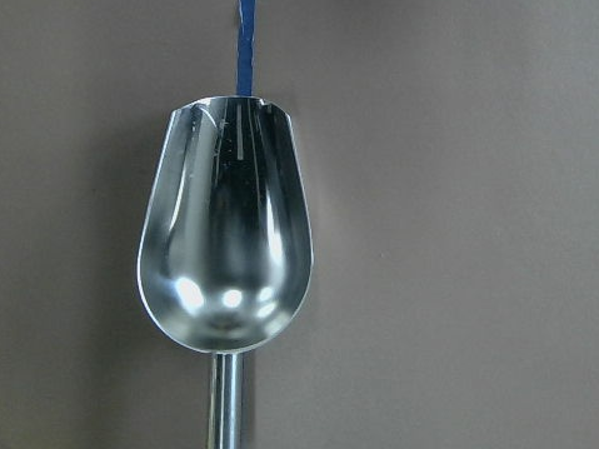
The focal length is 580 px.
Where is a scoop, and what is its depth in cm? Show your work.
Pixel: (224, 262)
Endpoints: (139, 255), (307, 287)
Apparent span = sqrt((307 - 139)^2 + (287 - 255)^2) = 171 px
True span ≈ 9.7 cm
Depth = focal length * true span / apparent span = 580 * 9.7 / 171 = 32.9 cm
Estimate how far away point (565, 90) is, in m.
0.361
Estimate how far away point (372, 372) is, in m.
0.363
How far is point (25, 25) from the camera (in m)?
0.367
